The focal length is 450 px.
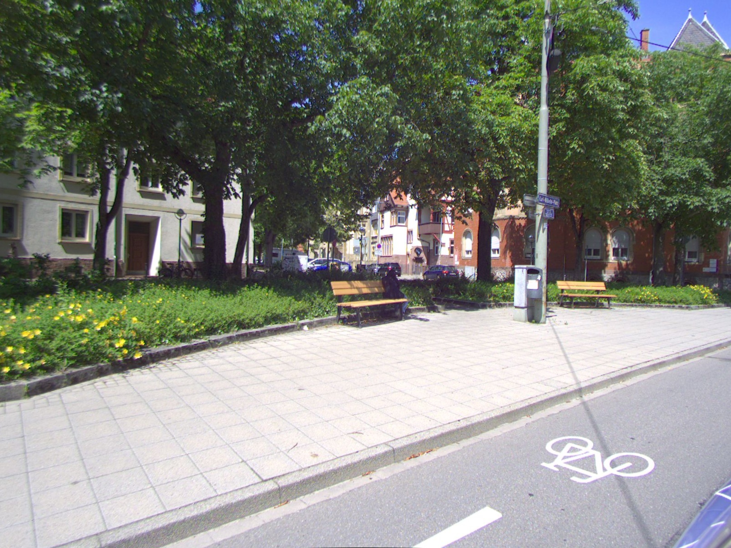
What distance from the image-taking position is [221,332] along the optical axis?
677 centimetres

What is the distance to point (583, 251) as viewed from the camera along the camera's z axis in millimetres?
32636

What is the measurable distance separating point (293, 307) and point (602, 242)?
111 ft

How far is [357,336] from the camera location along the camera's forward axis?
25.0 feet

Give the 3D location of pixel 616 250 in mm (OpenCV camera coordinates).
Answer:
(19678, -1816, 35531)

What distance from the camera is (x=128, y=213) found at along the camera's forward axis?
2507cm

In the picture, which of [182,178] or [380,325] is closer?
[380,325]

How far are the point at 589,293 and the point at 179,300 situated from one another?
12.6 m

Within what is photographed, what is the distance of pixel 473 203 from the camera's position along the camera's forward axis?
16632mm

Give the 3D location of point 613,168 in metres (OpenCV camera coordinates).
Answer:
(8.52, -3.47, 15.51)

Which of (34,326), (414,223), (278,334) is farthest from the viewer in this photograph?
(414,223)

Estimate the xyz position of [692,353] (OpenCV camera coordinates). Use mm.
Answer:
(5842, 1369, 8104)

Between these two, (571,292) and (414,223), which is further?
(414,223)

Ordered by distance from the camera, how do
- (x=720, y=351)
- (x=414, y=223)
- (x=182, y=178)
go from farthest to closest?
(x=414, y=223) → (x=182, y=178) → (x=720, y=351)

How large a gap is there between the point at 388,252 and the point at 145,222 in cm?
4030

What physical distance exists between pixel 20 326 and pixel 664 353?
9055 millimetres

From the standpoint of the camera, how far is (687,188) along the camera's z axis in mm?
18483

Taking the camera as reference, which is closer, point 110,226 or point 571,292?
point 571,292

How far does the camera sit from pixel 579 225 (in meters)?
35.7

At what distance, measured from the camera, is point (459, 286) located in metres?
16.0

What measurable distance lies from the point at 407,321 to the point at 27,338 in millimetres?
6663

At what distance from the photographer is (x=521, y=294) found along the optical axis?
1098 centimetres

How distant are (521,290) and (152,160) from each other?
9370 millimetres
